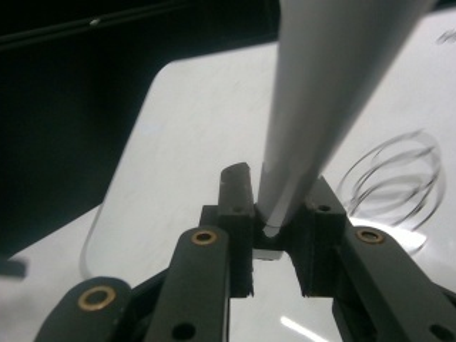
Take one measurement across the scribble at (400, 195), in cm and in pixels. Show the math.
Physical span ≈ 5.5 cm
Edge pixels: (375, 147), (418, 227)
Apparent span = √((418 - 375)² + (227 - 147)²) = 91 px
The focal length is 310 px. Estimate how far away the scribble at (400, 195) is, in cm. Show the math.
Depth = focal length × physical span / apparent span = 310 × 5.5 / 91 = 18.7 cm
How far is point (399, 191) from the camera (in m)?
0.178
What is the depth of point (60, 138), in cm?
65.4
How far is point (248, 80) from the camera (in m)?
0.302
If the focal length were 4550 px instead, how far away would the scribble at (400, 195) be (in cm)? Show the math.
Depth = focal length × physical span / apparent span = 4550 × 5.5 / 91 = 275.0 cm
